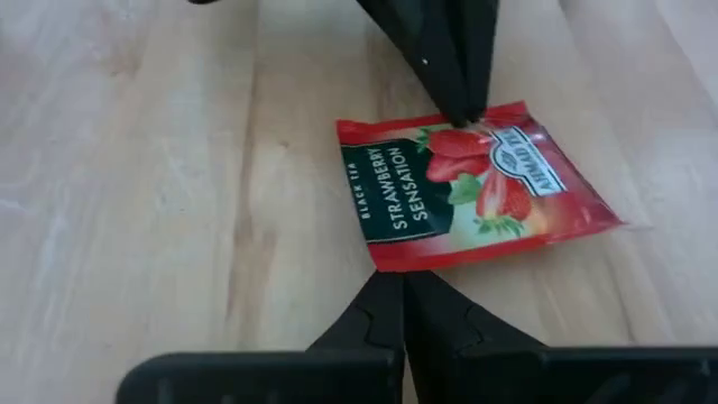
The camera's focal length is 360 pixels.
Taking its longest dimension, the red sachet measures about 0.071 metres.
